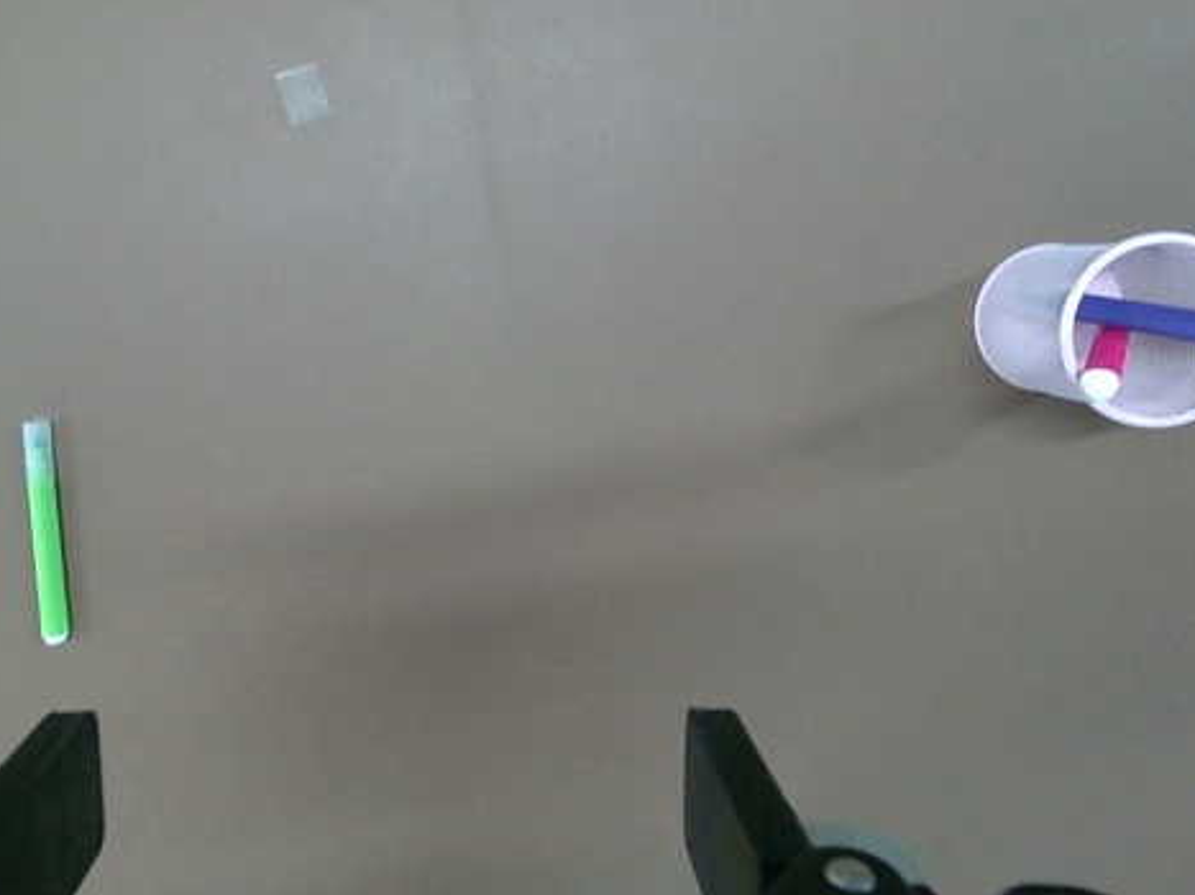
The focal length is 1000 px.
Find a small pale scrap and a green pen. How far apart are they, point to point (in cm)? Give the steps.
Small pale scrap: pixel (305, 101), depth ≈ 53.4 cm
Green pen: pixel (37, 433), depth ≈ 55.5 cm
Gap across the image ≈ 23.8 cm
Depth gap = 55.5 − 53.4 = 2.1 cm
Straight-line distance = √(gap across the image² + depth gap²) = √(23.8² + 2.1²) = 23.9 cm
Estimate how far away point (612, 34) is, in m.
0.523
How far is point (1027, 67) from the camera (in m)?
0.516
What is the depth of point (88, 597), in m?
0.573
